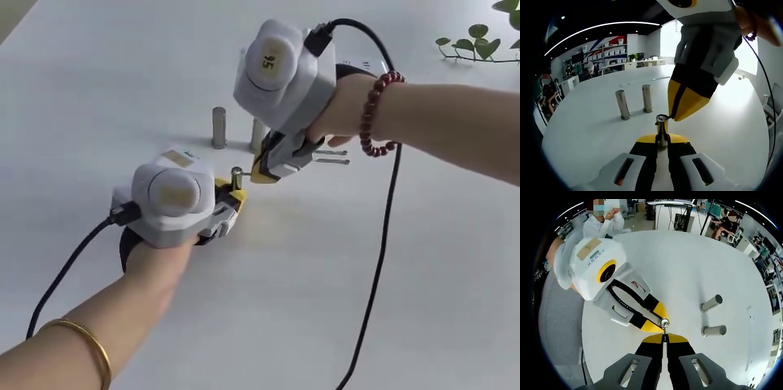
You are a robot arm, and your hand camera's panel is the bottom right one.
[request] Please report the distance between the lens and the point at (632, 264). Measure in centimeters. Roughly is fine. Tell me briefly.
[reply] From where the picture was taken, the point at (632, 264) is about 23cm away.
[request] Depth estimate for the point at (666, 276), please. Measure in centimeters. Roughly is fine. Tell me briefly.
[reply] The point at (666, 276) lies at roughly 22cm from the camera.
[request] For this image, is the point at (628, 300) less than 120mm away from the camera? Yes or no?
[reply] no
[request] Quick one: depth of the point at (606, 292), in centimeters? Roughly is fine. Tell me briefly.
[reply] The distance between the lens and the point at (606, 292) is 10cm.
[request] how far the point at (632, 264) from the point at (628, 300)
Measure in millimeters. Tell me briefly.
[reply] Going straight from the point at (632, 264) to the point at (628, 300) covers 113mm.
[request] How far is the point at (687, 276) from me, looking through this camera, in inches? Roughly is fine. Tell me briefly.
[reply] The point at (687, 276) lies at roughly 9in from the camera.
